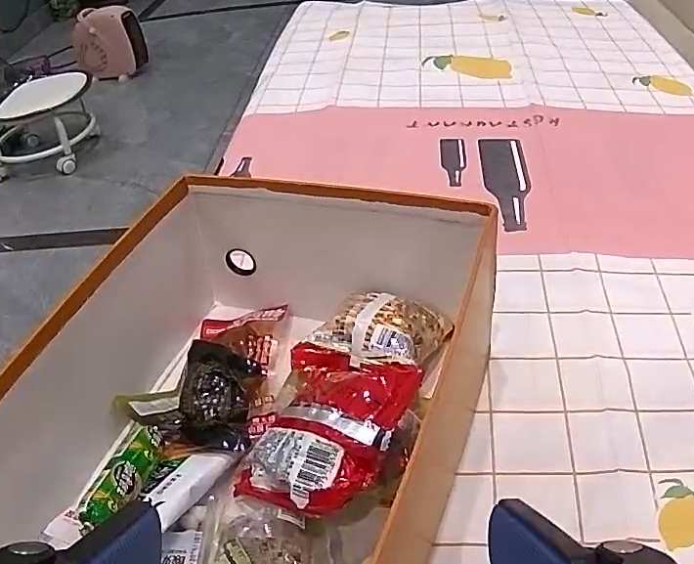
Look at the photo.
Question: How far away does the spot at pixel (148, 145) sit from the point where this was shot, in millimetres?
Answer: 1783 millimetres

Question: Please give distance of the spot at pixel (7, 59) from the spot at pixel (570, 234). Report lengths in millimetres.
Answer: 2637 millimetres

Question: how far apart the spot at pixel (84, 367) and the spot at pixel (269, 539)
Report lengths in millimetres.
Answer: 157 millimetres

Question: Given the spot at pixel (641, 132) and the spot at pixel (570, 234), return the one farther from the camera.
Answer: The spot at pixel (641, 132)

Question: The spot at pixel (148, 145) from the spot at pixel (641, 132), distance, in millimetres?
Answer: 1331 millimetres

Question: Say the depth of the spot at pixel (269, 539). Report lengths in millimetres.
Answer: 340 millimetres

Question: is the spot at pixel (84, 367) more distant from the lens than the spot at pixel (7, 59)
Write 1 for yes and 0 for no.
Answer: 0

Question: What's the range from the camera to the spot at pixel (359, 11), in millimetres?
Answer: 1173 millimetres

